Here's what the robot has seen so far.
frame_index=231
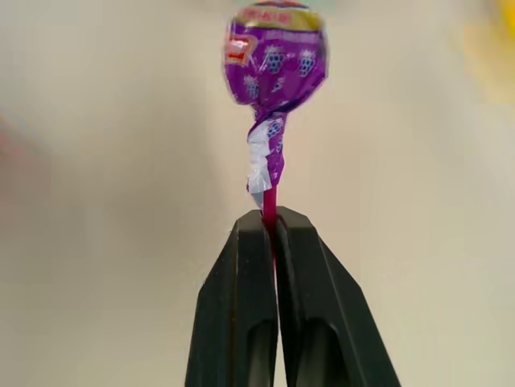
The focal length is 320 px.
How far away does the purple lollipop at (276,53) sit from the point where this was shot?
8.7 cm
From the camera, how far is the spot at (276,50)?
8.7 cm
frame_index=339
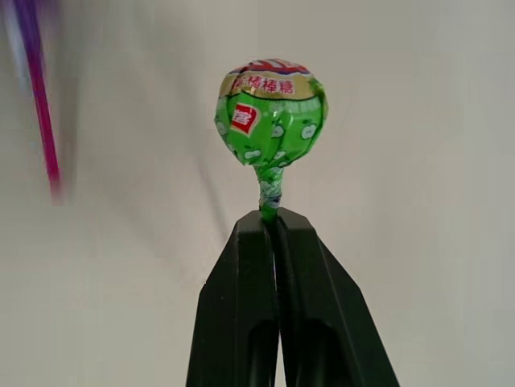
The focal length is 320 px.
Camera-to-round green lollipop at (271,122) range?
7.9 cm
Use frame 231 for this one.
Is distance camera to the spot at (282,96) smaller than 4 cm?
no
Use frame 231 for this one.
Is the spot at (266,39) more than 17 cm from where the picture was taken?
no
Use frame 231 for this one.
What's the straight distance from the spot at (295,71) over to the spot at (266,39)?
1.2 cm
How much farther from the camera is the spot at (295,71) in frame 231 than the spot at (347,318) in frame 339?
2.8 cm
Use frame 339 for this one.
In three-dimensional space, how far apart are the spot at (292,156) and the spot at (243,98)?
2.0 cm
